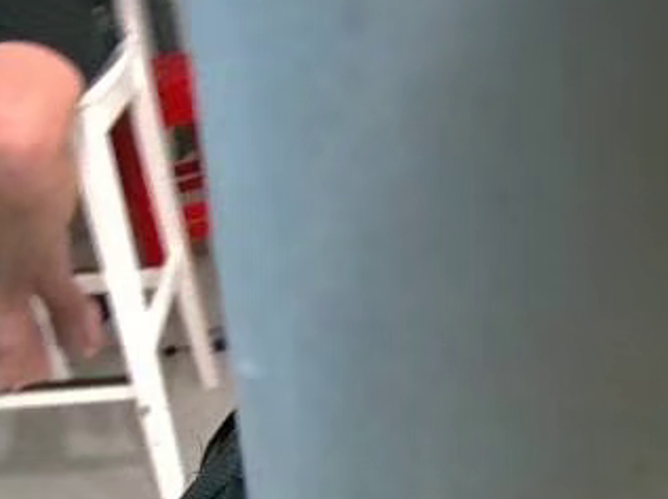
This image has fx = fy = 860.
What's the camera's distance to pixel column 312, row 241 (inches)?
1.7 in
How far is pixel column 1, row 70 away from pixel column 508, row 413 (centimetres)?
98.2 cm
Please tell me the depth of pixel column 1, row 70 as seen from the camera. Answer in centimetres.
93.5 cm
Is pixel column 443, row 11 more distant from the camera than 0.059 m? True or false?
False
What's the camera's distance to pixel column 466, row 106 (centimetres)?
3.8 cm
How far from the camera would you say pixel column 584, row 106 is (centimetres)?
3.7 cm
